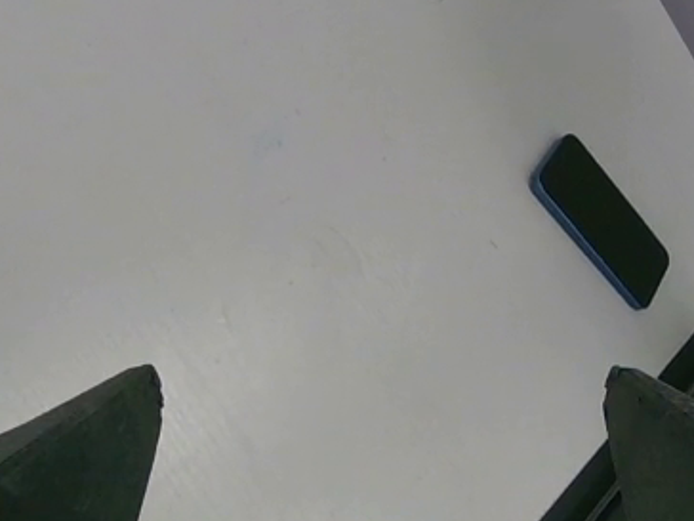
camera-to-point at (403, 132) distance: 530mm
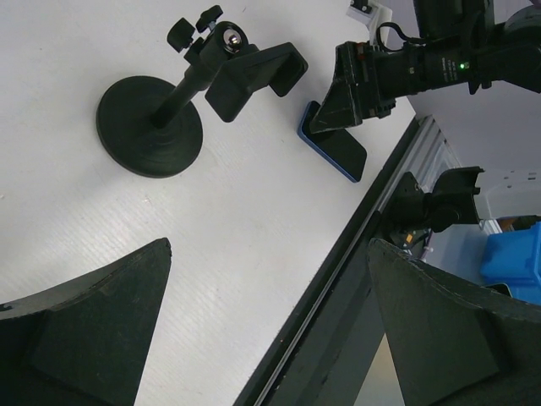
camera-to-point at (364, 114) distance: 438mm
